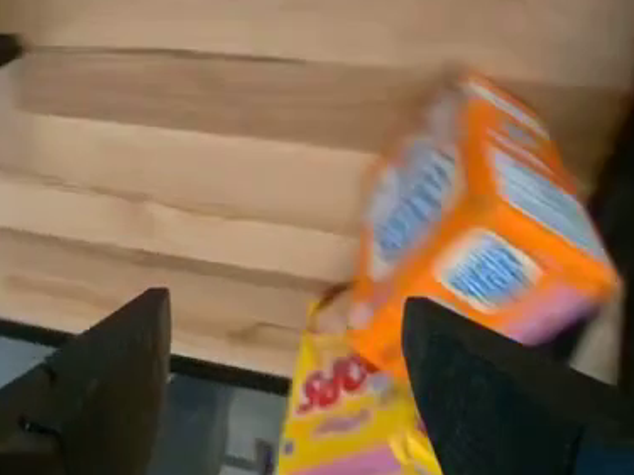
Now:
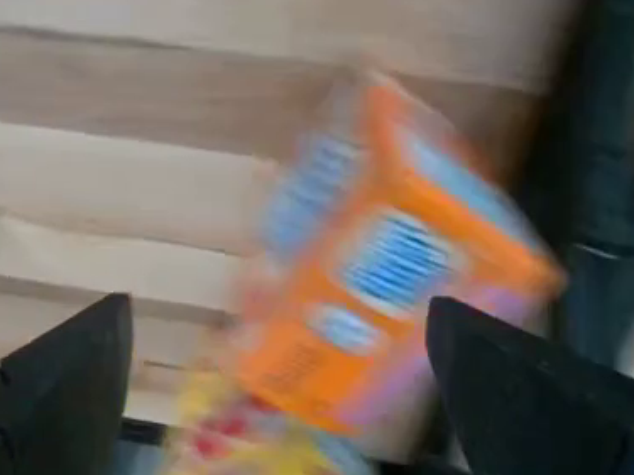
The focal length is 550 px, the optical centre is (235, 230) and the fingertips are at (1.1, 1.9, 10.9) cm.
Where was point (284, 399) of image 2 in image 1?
[388, 364]
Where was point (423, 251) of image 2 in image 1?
[507, 263]
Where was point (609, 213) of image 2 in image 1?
out of view
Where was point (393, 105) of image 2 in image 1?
[489, 121]
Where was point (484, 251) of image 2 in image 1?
[557, 264]
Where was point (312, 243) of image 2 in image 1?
[414, 245]
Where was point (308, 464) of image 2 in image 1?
[409, 416]
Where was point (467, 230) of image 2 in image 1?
[544, 249]
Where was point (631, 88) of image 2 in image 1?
out of view
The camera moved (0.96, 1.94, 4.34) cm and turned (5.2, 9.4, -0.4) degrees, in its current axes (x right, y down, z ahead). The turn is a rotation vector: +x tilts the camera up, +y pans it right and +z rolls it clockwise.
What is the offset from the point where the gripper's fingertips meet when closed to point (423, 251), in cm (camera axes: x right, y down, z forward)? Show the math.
In image 1: (507, 263)
Lens distortion: small
With the camera's turn undone = (507, 263) rotated by (-5.2, -9.4, 0.4) degrees = (404, 311)
Shift in y = 311 - 251 = 60 px
Pixels from centre = 311 - 230 = 81 px
Depth = (focal length * move down - pixels from centre * move ahead) / shift = (550 * 1.94 - 81 * 4.34) / 60 = (1067 - 351.54) / 60 = 715.46 / 60 = 11.9 cm
Right of the camera = (x - centre x) * depth / focal length = (423 - 235) * 11.9 / 550 = 4.1 cm
Down from the camera = (y - centre y) * depth / focal length = (251 - 230) * 11.9 / 550 = 0.5 cm
From the fingertips = (right, down, depth) - fingertips = (4.1, 0.5, 11.9) - (1.1, 1.9, 10.9) = (3.0, -1.4, 1.0) cm
Would the fingertips close on that exact spot? no
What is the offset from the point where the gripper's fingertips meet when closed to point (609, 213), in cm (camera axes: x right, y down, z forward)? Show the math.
In image 1: out of view, so can't triangulate
Depth ~ 17.6 cm
Right of the camera = (x - centre x) * depth / focal length = (609 - 235) * 17.6 / 550 = 12.0 cm
Down from the camera = (y - centre y) * depth / focal length = (213 - 230) * 17.6 / 550 = -0.5 cm
From the fingertips = (right, down, depth) - fingertips = (12.0, -0.5, 17.6) - (1.1, 1.9, 10.9) = (10.9, -2.4, 6.7) cm
Would the fingertips close on that exact spot? no
